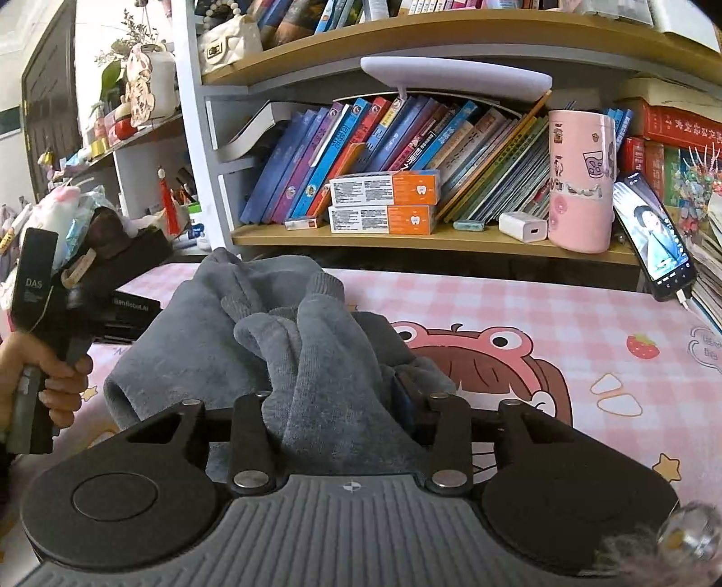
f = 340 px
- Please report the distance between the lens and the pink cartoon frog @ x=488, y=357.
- 0.254 metres.
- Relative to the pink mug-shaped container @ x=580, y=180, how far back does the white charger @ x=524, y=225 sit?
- 0.070 metres.
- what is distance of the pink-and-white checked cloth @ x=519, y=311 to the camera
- 0.306 metres.
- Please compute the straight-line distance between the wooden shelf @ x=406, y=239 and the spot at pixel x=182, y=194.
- 0.665 metres.
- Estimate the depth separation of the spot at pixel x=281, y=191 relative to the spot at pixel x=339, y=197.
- 0.100 metres.
